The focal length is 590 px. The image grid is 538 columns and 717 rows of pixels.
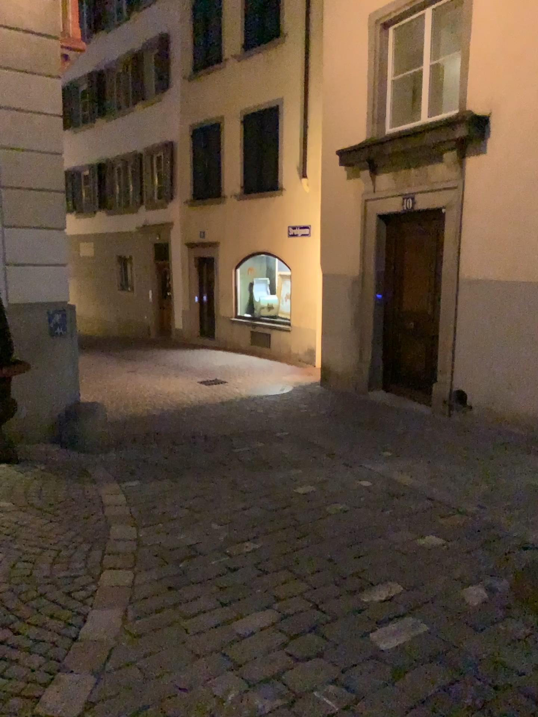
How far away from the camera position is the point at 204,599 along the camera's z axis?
269 centimetres

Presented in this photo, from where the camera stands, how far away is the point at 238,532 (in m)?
3.48

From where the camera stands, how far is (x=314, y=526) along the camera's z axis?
3.55 m

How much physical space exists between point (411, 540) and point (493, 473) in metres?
1.51

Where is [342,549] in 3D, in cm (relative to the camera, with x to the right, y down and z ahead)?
(40, 107, 322)

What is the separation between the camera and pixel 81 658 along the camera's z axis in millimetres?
2225

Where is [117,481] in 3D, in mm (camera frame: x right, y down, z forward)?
(-1104, 964, 4371)

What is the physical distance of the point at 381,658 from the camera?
223cm

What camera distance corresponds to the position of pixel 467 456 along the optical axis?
16.2ft

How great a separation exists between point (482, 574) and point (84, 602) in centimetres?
189

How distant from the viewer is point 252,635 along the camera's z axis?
2387 millimetres

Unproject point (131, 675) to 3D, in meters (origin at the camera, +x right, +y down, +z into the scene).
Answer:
(-0.49, 1.17, 2.14)

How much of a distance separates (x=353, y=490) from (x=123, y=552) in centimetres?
171

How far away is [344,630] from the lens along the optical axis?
7.93ft

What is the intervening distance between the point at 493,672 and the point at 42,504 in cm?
278

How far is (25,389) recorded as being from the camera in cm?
478
